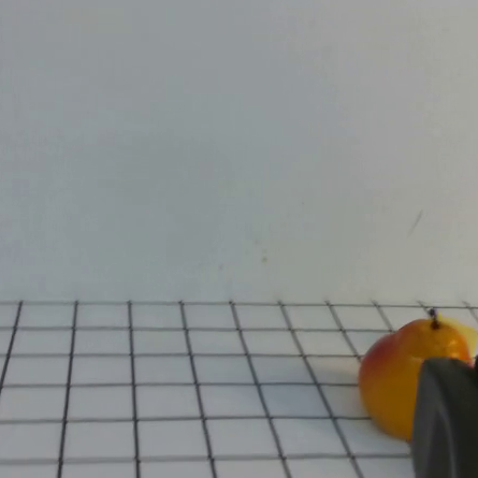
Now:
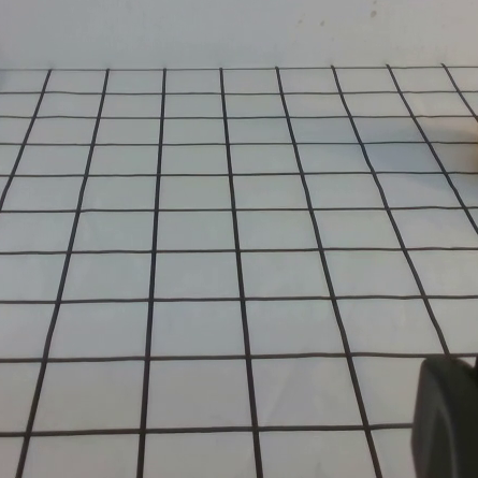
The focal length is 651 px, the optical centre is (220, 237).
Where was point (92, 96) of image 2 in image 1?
[4, 331]
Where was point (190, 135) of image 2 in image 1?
[98, 375]
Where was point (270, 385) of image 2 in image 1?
out of view
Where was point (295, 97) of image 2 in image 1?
[198, 333]
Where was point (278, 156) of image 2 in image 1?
[182, 398]
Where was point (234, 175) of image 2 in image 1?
[139, 421]
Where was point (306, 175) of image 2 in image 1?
[207, 420]
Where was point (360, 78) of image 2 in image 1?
[256, 315]
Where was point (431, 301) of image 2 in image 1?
out of view
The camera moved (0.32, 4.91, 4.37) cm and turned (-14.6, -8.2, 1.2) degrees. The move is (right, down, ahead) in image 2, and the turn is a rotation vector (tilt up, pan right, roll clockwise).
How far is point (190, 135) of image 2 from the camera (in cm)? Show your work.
Same point in image 1: (98, 375)
Lens distortion: small
Corrected for the turn = (98, 375) rotated by (14.6, 8.2, -1.2) degrees = (196, 207)
Disparity in y = 207 − 135 = 72 px
Pixels from centre = 207 − 237 = -30 px
Depth = (focal length × move down − pixels from centre × move ahead) / disparity = (651 × 4.91 − (-30) × 4.37) / 72 = (3196.41 − (-131.1)) / 72 = 3327.51 / 72 = 46.2 cm
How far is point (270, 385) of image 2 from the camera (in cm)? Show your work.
Same point in image 1: out of view, so can't triangulate
Depth ≈ 30.0 cm
